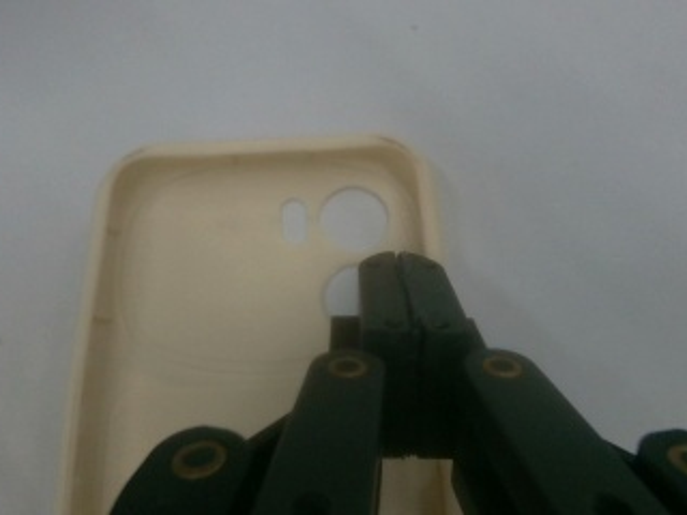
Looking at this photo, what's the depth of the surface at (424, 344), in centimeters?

approximately 7.4 centimeters

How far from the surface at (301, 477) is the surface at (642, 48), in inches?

approximately 6.0 inches

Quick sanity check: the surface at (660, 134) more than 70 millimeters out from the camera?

yes

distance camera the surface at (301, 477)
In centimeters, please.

approximately 4.9 centimeters

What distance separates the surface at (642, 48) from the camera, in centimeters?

approximately 13.5 centimeters

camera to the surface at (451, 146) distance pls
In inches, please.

approximately 5.0 inches

